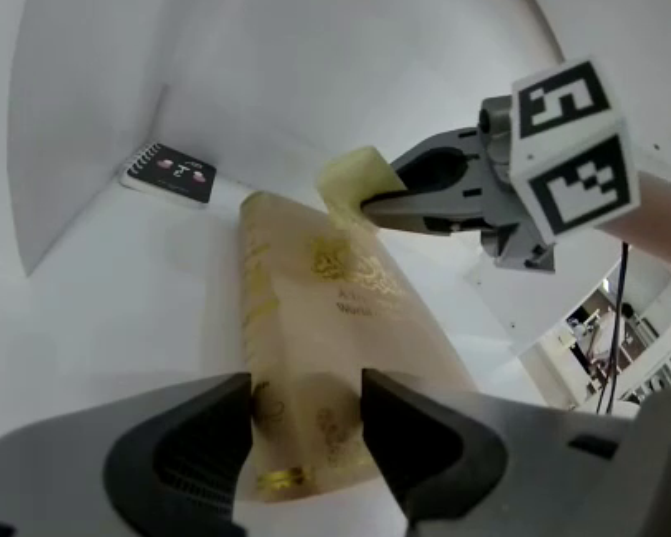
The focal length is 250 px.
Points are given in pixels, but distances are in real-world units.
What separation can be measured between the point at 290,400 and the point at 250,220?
0.465 feet

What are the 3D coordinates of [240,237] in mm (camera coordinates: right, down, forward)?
(-76, -25, 190)

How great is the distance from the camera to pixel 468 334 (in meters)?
0.364

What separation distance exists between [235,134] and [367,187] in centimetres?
18.5

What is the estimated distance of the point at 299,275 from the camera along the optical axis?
0.155 metres

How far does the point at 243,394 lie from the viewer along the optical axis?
3.30 inches

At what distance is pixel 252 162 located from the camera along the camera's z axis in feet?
0.953

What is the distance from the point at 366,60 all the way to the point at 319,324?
1.086 ft

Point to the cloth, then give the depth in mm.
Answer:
(351,177), 192 mm

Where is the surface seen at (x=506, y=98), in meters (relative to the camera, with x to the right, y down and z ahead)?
(0.121, -0.113, 0.136)

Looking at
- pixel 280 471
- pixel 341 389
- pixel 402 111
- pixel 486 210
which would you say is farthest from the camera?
pixel 402 111

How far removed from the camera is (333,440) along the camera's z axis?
0.091 meters

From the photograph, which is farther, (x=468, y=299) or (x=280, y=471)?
(x=468, y=299)

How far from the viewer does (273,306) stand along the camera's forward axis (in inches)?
5.01

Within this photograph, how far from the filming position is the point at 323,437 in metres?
0.086

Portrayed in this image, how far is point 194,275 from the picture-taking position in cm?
15.5

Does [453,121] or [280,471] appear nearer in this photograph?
[280,471]

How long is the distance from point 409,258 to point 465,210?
0.293 meters

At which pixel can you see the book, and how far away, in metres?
[172,174], 0.205 metres
